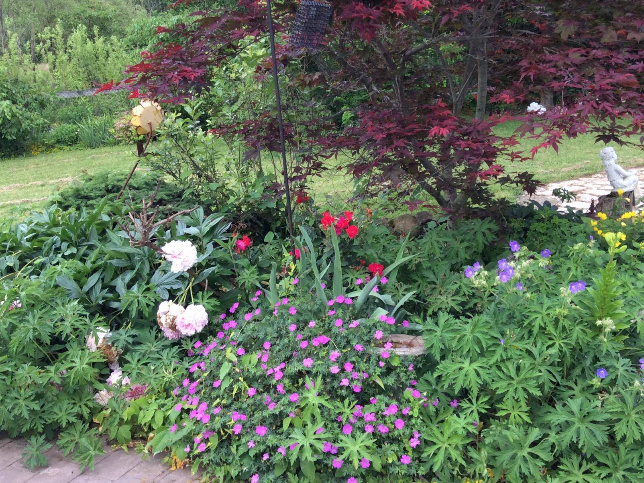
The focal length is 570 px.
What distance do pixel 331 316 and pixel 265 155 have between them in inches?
81.0

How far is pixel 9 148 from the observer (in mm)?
11232

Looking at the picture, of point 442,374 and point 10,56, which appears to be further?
point 10,56

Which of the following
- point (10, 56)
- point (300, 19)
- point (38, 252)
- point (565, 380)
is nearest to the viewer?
point (565, 380)

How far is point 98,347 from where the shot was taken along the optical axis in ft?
8.58

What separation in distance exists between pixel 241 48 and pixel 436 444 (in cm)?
231

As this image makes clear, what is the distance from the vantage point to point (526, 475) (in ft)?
6.51

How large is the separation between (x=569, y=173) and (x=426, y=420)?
531 centimetres

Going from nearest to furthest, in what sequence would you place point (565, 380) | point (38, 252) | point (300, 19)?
1. point (565, 380)
2. point (300, 19)
3. point (38, 252)

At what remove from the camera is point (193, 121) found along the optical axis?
4.15 metres

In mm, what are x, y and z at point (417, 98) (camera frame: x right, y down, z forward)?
(599, -900, 3554)

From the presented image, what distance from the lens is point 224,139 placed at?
391cm

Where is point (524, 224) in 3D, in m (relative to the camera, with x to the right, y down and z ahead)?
(1.25, -0.11, 3.48)

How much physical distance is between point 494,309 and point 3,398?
208 centimetres

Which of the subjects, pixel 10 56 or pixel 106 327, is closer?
pixel 106 327

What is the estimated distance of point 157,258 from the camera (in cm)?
306

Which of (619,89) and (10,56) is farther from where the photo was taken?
(10,56)

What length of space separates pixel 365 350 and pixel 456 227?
4.71 ft

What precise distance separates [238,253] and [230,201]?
58 centimetres

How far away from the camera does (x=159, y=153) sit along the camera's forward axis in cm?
401

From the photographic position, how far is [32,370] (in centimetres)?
239

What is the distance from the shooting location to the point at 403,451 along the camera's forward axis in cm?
213

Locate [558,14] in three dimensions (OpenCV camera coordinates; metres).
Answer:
(1.17, -1.12, 2.78)
